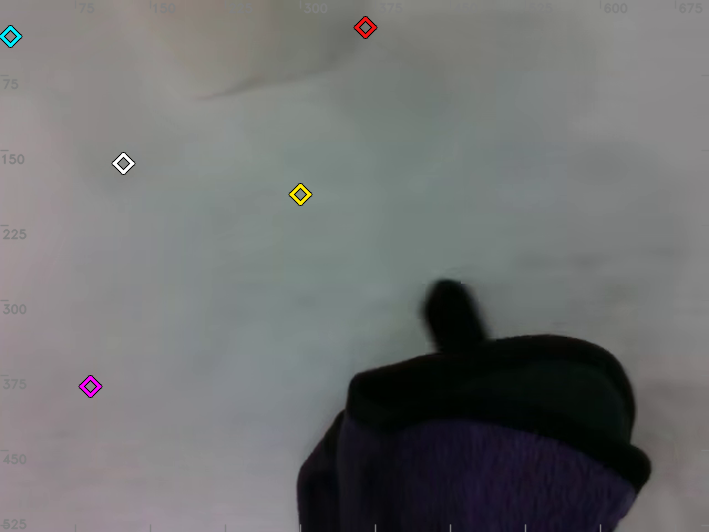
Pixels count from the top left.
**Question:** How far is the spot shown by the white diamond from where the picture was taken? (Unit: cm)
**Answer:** 27.7cm.

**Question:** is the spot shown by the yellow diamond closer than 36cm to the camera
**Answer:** Yes.

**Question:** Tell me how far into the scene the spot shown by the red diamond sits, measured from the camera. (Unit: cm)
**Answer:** 27.2cm.

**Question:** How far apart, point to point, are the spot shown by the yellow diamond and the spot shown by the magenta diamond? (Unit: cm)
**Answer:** 11.4cm.

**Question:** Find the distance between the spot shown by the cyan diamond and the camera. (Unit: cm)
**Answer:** 29.6cm.

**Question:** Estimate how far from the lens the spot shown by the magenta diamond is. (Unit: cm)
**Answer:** 27.1cm.

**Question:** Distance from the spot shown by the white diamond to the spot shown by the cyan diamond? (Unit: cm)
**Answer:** 8.3cm.

